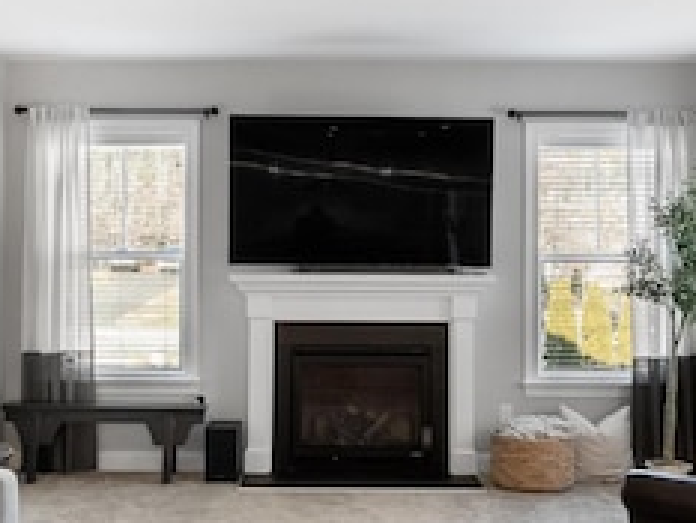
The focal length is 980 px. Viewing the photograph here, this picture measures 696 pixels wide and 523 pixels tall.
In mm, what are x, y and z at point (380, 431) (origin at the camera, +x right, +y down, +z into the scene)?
(199, 1058, 6126)

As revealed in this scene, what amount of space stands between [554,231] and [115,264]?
2.80m

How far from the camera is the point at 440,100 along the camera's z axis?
6.27 m

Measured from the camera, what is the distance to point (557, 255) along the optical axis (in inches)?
249

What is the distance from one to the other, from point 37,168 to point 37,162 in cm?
4

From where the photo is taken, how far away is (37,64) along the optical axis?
6.20m

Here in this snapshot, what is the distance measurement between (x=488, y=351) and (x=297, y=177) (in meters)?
1.64

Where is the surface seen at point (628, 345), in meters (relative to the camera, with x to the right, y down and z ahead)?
(1.78, 0.53, 6.33)

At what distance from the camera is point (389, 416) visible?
6143 mm

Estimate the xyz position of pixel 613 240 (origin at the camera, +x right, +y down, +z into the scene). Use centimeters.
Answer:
(169, -13, 632)

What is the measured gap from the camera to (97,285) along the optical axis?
6.19m

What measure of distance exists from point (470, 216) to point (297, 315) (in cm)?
124

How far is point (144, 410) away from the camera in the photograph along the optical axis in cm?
582

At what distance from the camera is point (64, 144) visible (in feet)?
19.9

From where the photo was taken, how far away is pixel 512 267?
6.30 m

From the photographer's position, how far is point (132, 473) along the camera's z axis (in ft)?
19.9

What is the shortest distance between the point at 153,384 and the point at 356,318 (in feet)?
4.45

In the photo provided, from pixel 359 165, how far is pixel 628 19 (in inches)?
70.4
